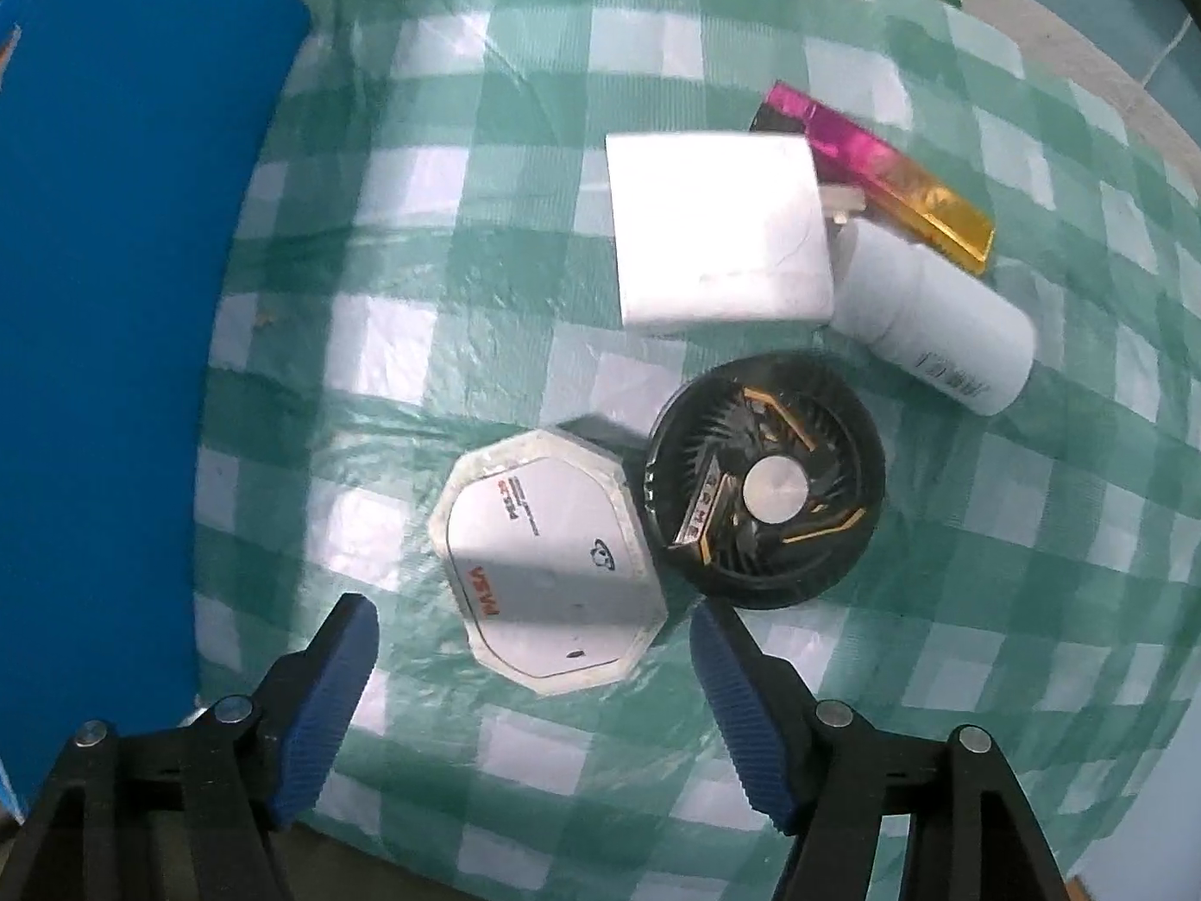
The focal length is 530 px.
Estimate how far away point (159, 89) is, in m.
0.099
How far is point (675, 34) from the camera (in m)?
0.122
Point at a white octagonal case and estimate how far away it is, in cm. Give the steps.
Position in the image: (538, 538)
Endpoints: (454, 594), (643, 533)
Size in pixels = sqrt((643 - 454)**2 + (594 - 533)**2) = 199 px
Physical size ~ 5.1 cm
Distance from the camera = focal length * physical size / size in pixels = 530 * 5.1 / 199 = 13.6 cm
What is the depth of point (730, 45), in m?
0.119
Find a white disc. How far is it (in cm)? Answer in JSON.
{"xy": [773, 488], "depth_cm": 10.8}
